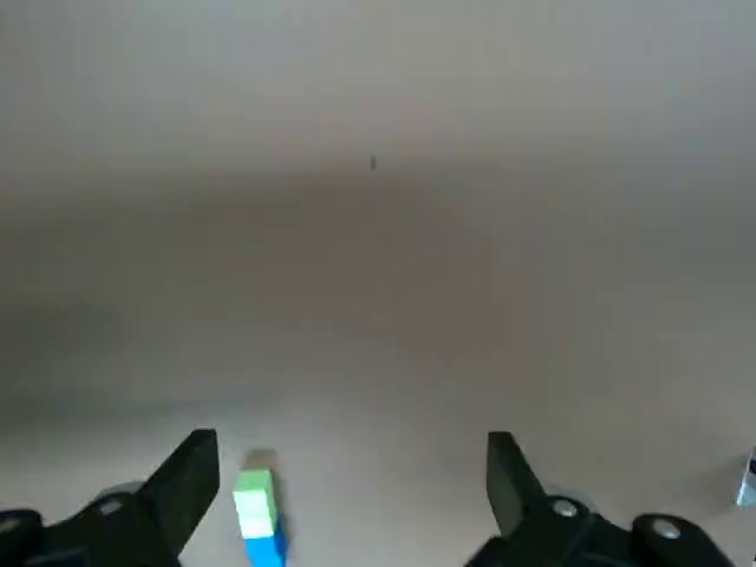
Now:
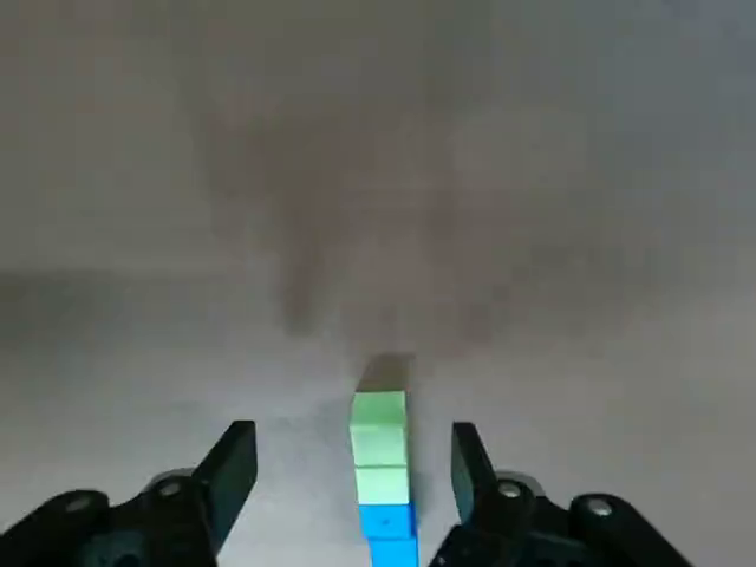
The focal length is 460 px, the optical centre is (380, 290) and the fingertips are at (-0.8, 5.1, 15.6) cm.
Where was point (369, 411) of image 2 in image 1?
[249, 482]
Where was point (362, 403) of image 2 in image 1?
[243, 477]
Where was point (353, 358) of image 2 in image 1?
[237, 452]
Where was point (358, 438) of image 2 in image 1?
[240, 499]
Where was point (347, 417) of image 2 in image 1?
[232, 486]
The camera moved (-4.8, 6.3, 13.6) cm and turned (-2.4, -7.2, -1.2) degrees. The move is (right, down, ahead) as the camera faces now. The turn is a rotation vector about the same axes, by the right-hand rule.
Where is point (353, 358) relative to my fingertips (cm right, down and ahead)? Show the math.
Same point in image 1: (237, 452)
Lens distortion: small
Without the rotation = (237, 452) rotated by (2.4, 7.2, 1.2) degrees = (297, 424)
Disparity in y = 424 - 358 = 66 px
Pixels from centre = 424 - 290 = 134 px
Depth = (focal length · move down - pixels from centre · move ahead) / disparity = (460 · 6.3 - 134 · 13.6) / 66 = (2898 - 1822.4) / 66 = 1075.6 / 66 = 16.3 cm
Right of the camera = (x - centre x) · depth / focal length = (353 - 380) · 16.3 / 460 = -1.0 cm
Down from the camera = (y - centre y) · depth / focal length = (358 - 290) · 16.3 / 460 = 2.4 cm
From the fingertips = (right, down, depth) - fingertips = (-1.0, 2.4, 16.3) - (-0.8, 5.1, 15.6) = (-0.2, -2.7, 0.7) cm
Would closing now pinch that exact spot? no
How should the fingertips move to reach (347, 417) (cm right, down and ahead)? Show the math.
Same point in image 1: (232, 486)
Lens distortion: small
Without the rotation = (232, 486) rotated by (2.4, 7.2, 1.2) degrees = (292, 455)
Disparity in x = 292 - 347 = -55 px
Pixels from centre = 292 - 380 = -88 px
Depth = (focal length · move right - pixels from centre · move ahead) / disparity = (460 · (-4.8) - (-88) · 13.6) / (-55) = (-2208 - (-1196.8)) / (-55) = -1011.2 / (-55) = 18.4 cm
Right of the camera = (x - centre x) · depth / focal length = (347 - 380) · 18.4 / 460 = -1.3 cm
Down from the camera = (y - centre y) · depth / focal length = (417 - 290) · 18.4 / 460 = 5.1 cm
From the fingertips = (right, down, depth) - fingertips = (-1.3, 5.1, 18.4) - (-0.8, 5.1, 15.6) = (-0.5, 0.0, 2.8) cm
Would closing now pinch that exact spot? no
